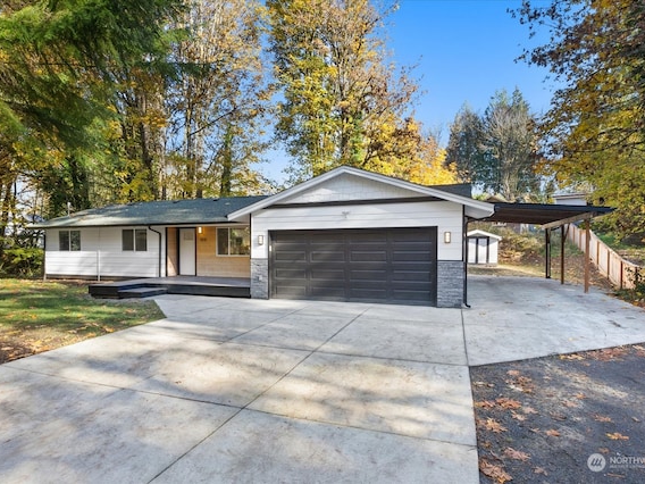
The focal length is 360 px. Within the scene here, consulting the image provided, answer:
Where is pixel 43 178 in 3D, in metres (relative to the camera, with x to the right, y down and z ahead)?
(-14.16, -3.20, 17.95)

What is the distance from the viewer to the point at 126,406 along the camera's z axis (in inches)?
137

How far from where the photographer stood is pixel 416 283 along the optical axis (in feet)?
30.1

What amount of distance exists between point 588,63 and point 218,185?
1666 centimetres

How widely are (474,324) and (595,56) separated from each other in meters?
8.85

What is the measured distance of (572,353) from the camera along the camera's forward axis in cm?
522

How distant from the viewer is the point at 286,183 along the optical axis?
20562mm

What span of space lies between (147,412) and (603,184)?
45.8 feet

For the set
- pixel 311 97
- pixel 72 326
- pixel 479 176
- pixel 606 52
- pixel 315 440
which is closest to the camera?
pixel 315 440

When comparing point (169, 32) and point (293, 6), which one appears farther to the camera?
point (293, 6)

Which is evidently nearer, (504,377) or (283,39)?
(504,377)

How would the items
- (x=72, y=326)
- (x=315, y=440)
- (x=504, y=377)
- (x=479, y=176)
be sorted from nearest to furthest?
(x=315, y=440) < (x=504, y=377) < (x=72, y=326) < (x=479, y=176)

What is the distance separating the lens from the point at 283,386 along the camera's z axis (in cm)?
397

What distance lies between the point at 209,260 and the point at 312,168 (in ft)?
24.6

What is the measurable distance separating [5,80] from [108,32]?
2172 millimetres

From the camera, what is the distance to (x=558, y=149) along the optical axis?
11523 mm

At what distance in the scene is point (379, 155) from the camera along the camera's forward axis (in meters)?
17.3

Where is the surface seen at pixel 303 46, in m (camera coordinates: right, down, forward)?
(-0.93, -9.56, 17.59)

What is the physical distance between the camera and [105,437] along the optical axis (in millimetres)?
2893

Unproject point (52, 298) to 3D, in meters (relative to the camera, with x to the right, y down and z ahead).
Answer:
(-7.50, 1.56, 9.83)

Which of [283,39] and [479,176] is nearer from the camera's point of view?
[283,39]

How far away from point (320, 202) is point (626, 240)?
732 inches

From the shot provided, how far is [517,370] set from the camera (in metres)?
4.53
